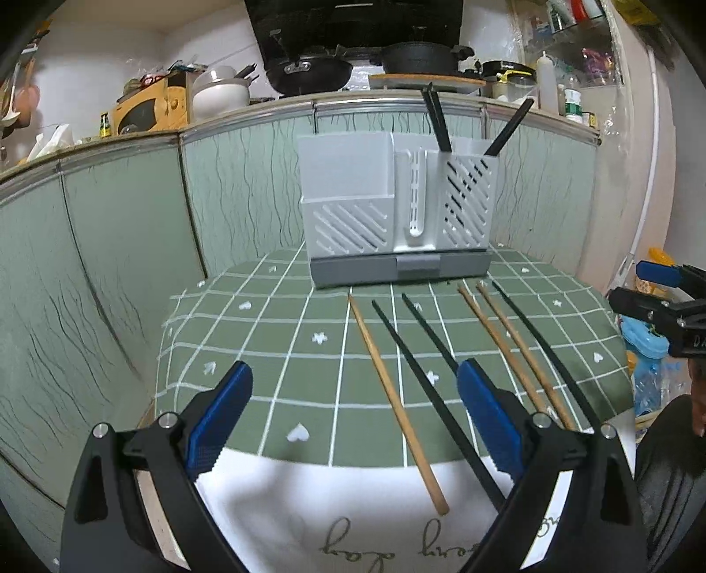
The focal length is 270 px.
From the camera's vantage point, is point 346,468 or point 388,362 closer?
point 346,468

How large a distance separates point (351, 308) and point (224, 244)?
0.686 meters

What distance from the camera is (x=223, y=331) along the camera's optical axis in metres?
0.265

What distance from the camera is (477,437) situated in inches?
6.05

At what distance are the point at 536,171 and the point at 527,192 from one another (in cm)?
7.3

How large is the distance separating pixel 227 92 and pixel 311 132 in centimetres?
30.6

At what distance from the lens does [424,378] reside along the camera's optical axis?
0.203 metres

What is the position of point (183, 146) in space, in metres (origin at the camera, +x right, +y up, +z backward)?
(-0.535, 0.462, -0.640)

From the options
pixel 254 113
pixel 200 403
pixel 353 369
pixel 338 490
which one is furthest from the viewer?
pixel 254 113

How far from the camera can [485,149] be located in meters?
0.288

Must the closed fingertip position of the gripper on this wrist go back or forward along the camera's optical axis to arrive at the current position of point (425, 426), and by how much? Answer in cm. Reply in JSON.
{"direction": "forward", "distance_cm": 3.8}

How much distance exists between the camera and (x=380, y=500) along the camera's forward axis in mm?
125

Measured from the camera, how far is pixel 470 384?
9.7 cm

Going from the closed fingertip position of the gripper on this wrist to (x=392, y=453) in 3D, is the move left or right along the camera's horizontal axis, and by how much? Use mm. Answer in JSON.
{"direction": "right", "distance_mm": 26}

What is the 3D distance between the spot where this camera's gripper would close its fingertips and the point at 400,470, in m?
0.083

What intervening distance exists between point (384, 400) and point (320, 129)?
67.2 centimetres

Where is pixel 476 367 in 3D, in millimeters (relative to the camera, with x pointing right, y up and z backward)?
(50, -30, -100)

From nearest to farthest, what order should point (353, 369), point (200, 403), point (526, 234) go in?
point (200, 403)
point (353, 369)
point (526, 234)

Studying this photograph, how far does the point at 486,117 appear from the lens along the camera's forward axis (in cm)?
53.9

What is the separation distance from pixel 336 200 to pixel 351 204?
0.018 metres

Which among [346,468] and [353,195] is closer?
[346,468]

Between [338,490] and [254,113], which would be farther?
[254,113]

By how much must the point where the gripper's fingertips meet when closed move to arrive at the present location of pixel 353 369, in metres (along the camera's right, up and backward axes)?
(0.001, -0.029, -0.089)

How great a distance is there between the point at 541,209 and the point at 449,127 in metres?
0.363

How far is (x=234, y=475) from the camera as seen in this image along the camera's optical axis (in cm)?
13.5

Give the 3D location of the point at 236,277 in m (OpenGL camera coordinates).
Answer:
(-0.167, 0.021, -0.364)

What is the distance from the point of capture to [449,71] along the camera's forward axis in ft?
2.156
